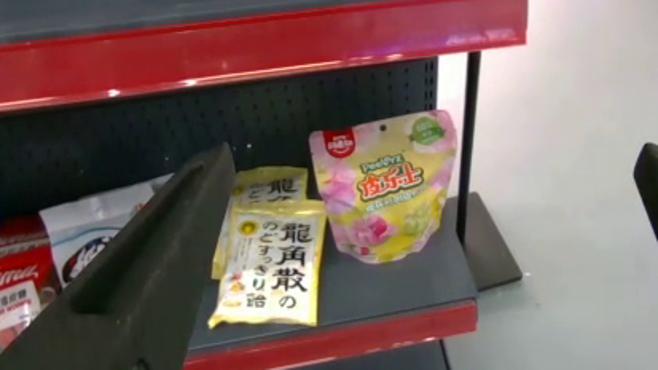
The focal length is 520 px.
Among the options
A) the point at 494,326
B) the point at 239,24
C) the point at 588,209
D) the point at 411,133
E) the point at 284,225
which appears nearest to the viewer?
the point at 239,24

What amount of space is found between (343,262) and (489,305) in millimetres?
639

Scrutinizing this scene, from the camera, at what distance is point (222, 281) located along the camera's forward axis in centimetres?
70.0

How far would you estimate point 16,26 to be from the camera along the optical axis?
354 mm

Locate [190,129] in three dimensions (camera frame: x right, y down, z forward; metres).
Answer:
(-0.198, -0.080, 0.800)

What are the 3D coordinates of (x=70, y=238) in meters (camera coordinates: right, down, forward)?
(-0.333, 0.070, 0.736)

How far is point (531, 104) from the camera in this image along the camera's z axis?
68.33 inches

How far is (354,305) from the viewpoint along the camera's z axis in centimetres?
67.0

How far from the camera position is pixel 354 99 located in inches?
31.36

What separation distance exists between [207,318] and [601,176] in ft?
4.187

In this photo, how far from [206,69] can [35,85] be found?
0.344 feet

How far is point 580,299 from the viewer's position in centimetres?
120.9

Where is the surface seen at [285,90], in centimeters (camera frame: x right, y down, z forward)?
(-5.8, -13.7, 77.6)

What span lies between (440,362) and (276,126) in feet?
1.924

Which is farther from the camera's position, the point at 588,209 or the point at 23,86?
the point at 588,209

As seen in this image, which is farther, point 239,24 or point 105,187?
point 105,187

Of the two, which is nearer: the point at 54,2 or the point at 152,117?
the point at 54,2

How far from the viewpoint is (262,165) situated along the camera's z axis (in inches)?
33.62

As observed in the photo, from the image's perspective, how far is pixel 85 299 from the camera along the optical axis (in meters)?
0.087

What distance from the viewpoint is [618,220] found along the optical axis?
1368mm

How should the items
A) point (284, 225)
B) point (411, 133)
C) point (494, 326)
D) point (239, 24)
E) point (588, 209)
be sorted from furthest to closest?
point (588, 209)
point (494, 326)
point (284, 225)
point (411, 133)
point (239, 24)

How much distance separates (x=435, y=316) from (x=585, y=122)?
1.289 meters

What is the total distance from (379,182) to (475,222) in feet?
2.691
